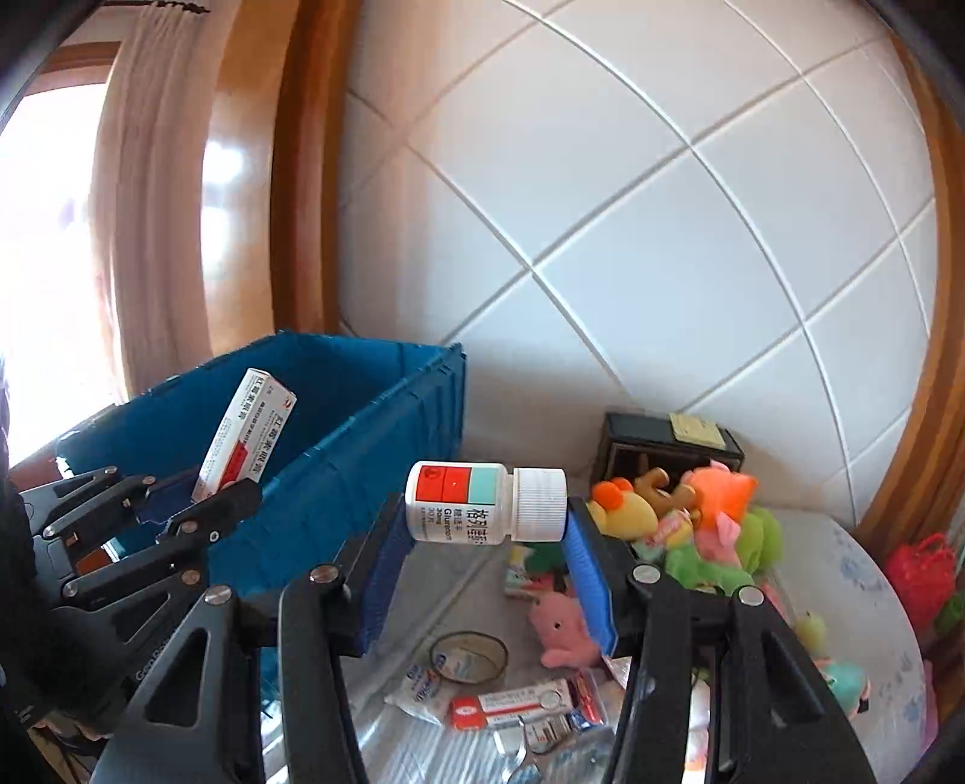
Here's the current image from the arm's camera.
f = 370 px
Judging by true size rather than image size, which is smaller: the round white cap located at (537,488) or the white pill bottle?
the round white cap
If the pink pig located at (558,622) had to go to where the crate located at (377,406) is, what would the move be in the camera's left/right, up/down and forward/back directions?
left by 21.2 centimeters, up by 26.8 centimeters, forward by 0.1 centimeters
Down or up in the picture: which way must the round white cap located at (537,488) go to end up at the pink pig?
down
